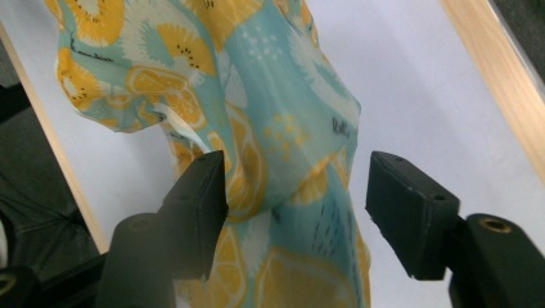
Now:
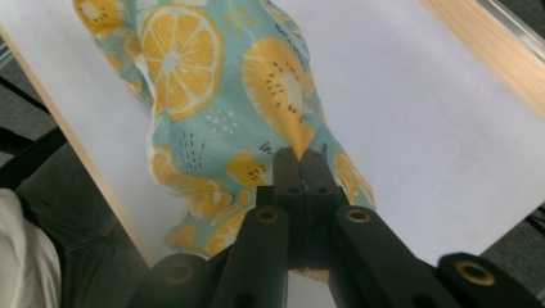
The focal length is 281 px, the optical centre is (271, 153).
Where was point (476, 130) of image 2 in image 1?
[487, 200]
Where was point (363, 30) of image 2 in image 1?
[398, 64]
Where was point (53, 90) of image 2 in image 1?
[23, 50]
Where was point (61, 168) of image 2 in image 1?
[23, 135]
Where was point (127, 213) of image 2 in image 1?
[96, 216]
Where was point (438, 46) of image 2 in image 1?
[472, 102]
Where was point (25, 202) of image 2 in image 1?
out of view
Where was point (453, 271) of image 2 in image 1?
on the gripper
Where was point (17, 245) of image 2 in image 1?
out of view
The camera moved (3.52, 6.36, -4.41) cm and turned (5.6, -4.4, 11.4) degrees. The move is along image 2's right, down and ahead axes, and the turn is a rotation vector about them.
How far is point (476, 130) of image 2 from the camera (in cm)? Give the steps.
In image 1: (487, 200)
Lens distortion: small
Without the rotation = (487, 200) rotated by (-5.6, 4.4, -11.4) degrees = (535, 183)
Parallax in x = 535 - 476 = 59 px
Pixels from centre = 535 - 271 = 264 px
Depth = (focal length * move right - pixels from centre * move ahead) / parallax = (281 * 3.52 - 264 * (-4.41)) / 59 = (989.12 - (-1164.24)) / 59 = 2153.36 / 59 = 36.5 cm
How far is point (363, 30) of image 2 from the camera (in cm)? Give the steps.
In image 1: (398, 64)
Lens distortion: small
Without the rotation = (398, 64) rotated by (-5.6, 4.4, -11.4) degrees = (403, 65)
Parallax in x = 403 - 363 = 40 px
Pixels from centre = 403 - 271 = 132 px
Depth = (focal length * move right - pixels from centre * move ahead) / parallax = (281 * 3.52 - 132 * (-4.41)) / 40 = (989.12 - (-582.12)) / 40 = 1571.24 / 40 = 39.3 cm
